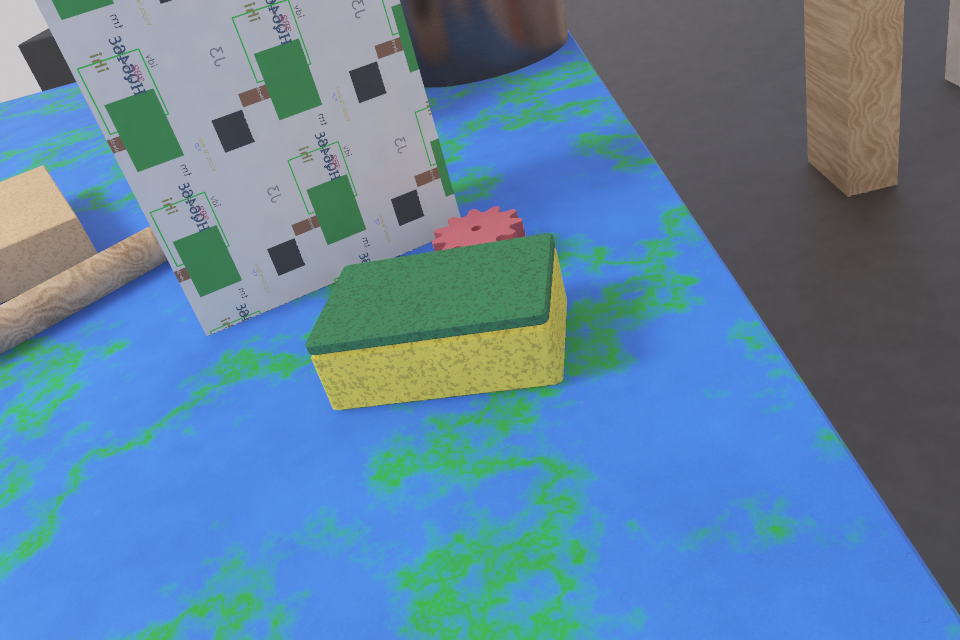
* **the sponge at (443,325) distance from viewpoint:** 315 mm
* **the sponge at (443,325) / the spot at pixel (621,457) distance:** 85 mm
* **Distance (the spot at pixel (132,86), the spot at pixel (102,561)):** 209 mm
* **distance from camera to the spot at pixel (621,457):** 284 mm
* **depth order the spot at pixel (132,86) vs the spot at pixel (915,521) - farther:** the spot at pixel (915,521)
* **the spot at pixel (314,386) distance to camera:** 369 mm
